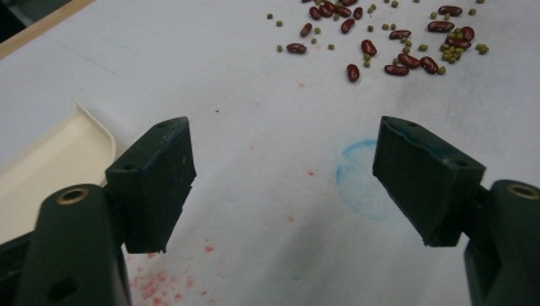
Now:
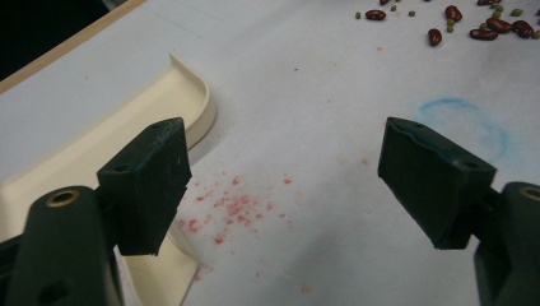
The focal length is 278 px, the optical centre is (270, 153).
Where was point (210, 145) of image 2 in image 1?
hidden
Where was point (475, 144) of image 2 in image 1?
hidden
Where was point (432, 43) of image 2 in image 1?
[351, 80]
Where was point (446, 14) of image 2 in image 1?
[362, 48]
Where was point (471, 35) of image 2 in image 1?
[386, 70]
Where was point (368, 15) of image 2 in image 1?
[289, 49]
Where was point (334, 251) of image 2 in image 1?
out of view
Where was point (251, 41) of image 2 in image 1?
[170, 78]
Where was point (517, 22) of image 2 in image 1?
[424, 58]
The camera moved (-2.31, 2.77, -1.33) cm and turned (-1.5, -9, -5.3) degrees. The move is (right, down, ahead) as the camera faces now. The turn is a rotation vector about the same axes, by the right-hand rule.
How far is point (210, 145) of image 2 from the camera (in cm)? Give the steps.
Match in image 1: hidden, so can't triangulate
Estimated depth ≈ 19.3 cm
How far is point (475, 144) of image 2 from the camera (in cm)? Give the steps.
Match in image 1: hidden, so can't triangulate
Estimated depth ≈ 14.6 cm
